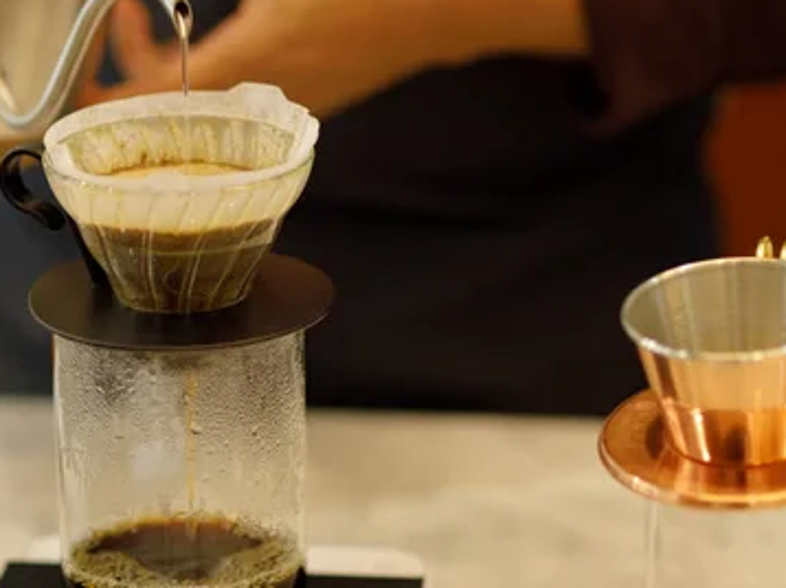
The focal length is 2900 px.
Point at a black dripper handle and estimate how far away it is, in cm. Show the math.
Location: (42, 207)
Endpoints: (3, 159), (108, 286)
Size in pixels = √((108 - 3)² + (286 - 159)²) = 165 px
True size ≈ 7.0 cm
Distance from the camera = focal length · true size / size in pixels = 2900 · 7.0 / 165 = 123.0 cm
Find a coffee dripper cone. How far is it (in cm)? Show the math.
Location: (181, 189)
Endpoints: (73, 220), (312, 152)
Size in pixels = √((312 - 73)² + (220 - 152)²) = 248 px
True size ≈ 10.2 cm
Distance from the camera = focal length · true size / size in pixels = 2900 · 10.2 / 248 = 119.3 cm
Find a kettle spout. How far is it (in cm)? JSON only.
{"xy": [82, 44], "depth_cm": 125.6}
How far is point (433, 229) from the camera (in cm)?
172.8
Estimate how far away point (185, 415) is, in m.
1.246
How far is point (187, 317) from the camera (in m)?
1.201
